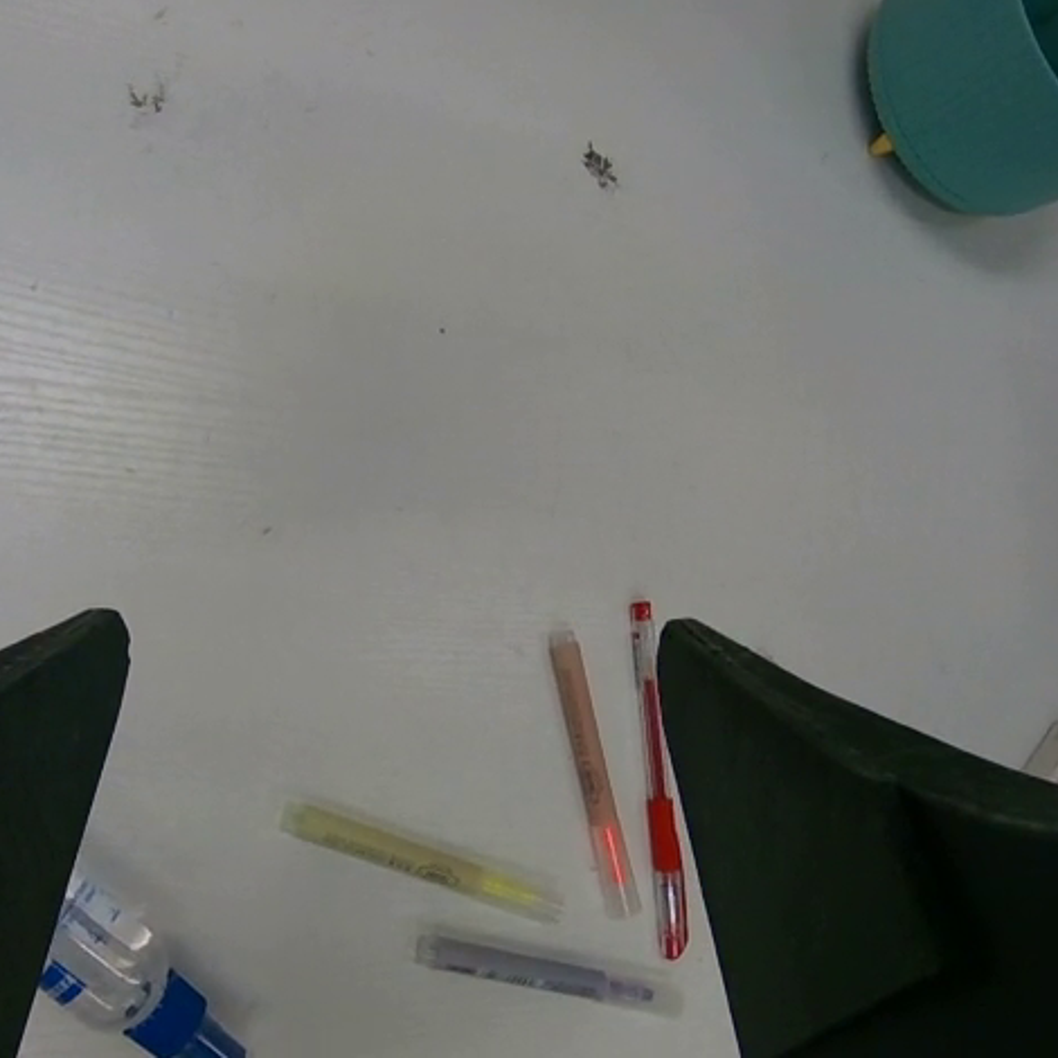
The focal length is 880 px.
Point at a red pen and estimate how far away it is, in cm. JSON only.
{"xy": [669, 888], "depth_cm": 37.1}
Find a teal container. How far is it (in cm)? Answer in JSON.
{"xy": [984, 124], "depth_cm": 40.8}
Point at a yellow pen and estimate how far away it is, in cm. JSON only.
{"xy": [451, 867], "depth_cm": 33.5}
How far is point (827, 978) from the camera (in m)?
0.09
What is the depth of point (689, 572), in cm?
39.5
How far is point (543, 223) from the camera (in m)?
0.39
